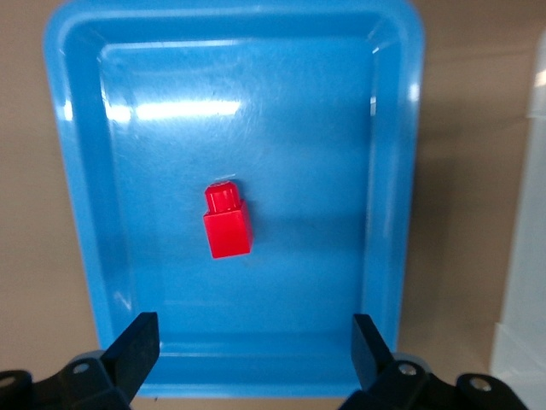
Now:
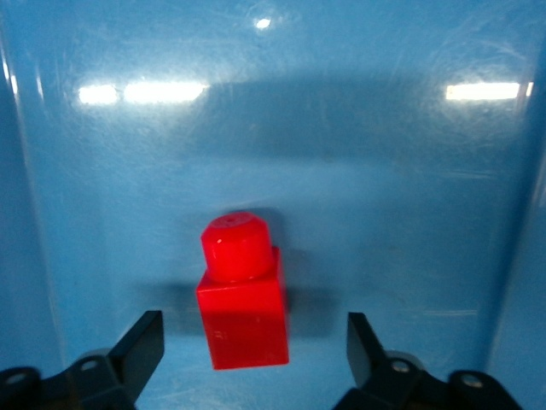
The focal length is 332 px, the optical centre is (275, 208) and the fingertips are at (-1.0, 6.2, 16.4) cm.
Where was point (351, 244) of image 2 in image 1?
[282, 196]
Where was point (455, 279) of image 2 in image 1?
[338, 213]
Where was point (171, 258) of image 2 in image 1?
[189, 209]
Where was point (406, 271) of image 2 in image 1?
[312, 209]
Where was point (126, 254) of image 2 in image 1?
[165, 208]
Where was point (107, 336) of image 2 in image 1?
[156, 258]
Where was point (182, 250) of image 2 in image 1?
[194, 204]
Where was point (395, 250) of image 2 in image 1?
[305, 199]
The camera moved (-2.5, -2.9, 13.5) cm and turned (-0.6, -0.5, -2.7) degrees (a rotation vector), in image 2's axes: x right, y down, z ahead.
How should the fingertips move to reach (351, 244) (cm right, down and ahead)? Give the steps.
Match in image 1: (282, 196)
Lens distortion: small
With the camera's turn undone = (282, 196) rotated by (0.6, 0.5, 2.7) degrees = (286, 193)
Parallax in x = 286 - 351 = -65 px
Pixels from centre = 286 - 275 = 11 px
Depth = (focal length × move right - pixels from centre × move ahead) / parallax = (332 × (-2.5) - 11 × 13.5) / (-65) = (-830 - 148.5) / (-65) = -978.5 / (-65) = 15.1 cm
Right of the camera = (x - centre x) × depth / focal length = (351 - 275) × 15.1 / 332 = 3.5 cm
Down from the camera = (y - centre y) × depth / focal length = (244 - 208) × 15.1 / 332 = 1.6 cm
Offset = (right, down, depth) - fingertips = (3.5, 1.6, 15.1) - (-1.0, 6.2, 16.4) = (4.5, -4.6, -1.3) cm
Between the fingers? no
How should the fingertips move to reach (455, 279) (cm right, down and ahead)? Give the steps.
Match in image 1: (338, 213)
Lens distortion: small
With the camera's turn undone = (338, 213) rotated by (0.6, 0.5, 2.7) degrees = (341, 213)
Parallax in x = 341 - 455 = -114 px
Pixels from centre = 341 - 275 = 66 px
Depth = (focal length × move right - pixels from centre × move ahead) / parallax = (332 × (-2.5) - 66 × 13.5) / (-114) = (-830 - 891) / (-114) = -1721 / (-114) = 15.1 cm
Right of the camera = (x - centre x) × depth / focal length = (455 - 275) × 15.1 / 332 = 8.2 cm
Down from the camera = (y - centre y) × depth / focal length = (279 - 208) × 15.1 / 332 = 3.2 cm
Offset = (right, down, depth) - fingertips = (8.2, 3.2, 15.1) - (-1.0, 6.2, 16.4) = (9.2, -3.0, -1.3) cm
Between the fingers? no
